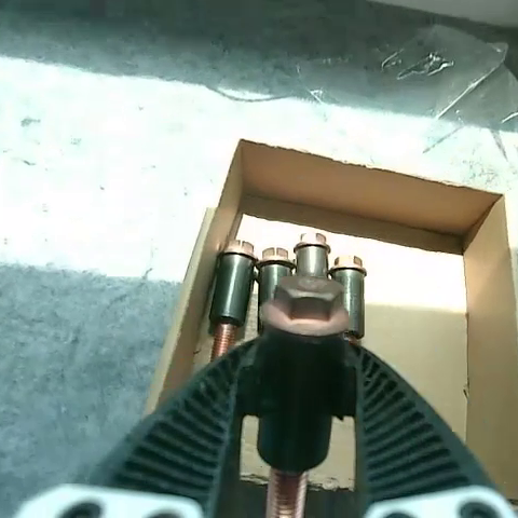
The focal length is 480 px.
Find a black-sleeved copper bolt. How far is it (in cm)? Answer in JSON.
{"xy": [231, 294], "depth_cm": 24.2}
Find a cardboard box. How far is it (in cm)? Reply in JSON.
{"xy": [445, 308], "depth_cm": 27.8}
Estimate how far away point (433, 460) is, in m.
0.086
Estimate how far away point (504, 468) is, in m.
0.209
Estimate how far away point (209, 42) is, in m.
0.350
